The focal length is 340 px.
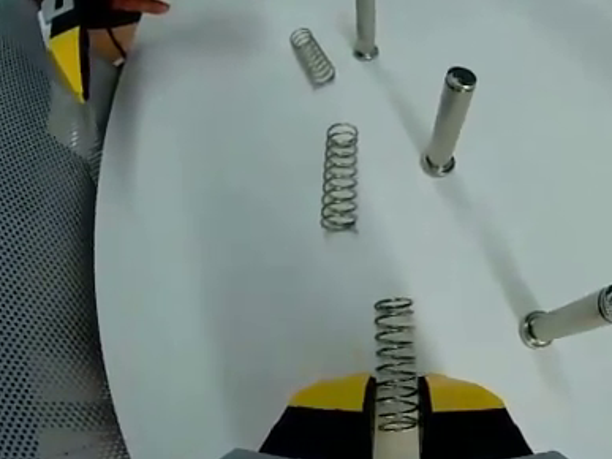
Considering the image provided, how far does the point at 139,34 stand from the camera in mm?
289

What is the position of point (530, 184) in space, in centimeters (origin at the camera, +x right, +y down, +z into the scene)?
(11.2, -2.4, 14.1)

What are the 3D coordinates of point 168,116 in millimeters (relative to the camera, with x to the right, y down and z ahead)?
(-98, -75, 209)

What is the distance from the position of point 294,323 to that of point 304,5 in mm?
253

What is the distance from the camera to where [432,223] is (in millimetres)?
142

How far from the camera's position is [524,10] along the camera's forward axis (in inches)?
8.29

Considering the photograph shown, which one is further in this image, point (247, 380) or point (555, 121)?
point (555, 121)

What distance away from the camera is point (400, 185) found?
0.153 m

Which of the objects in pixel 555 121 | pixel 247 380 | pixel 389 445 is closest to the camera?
pixel 389 445

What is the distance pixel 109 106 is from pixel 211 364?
0.233m

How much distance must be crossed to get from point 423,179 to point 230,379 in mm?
128

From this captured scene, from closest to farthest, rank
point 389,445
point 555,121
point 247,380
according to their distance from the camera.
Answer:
point 389,445, point 247,380, point 555,121

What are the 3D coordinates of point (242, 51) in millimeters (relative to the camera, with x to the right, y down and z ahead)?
(-54, -131, 225)

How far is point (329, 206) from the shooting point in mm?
156

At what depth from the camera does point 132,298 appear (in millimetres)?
158

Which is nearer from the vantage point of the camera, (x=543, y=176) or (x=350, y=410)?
(x=350, y=410)

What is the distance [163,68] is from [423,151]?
219mm

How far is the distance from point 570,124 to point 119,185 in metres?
0.287

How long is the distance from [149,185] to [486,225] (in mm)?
185

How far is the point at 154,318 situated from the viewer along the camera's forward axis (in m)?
0.150

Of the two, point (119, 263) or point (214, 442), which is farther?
point (119, 263)

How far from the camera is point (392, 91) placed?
7.13 inches

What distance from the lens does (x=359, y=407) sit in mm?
82
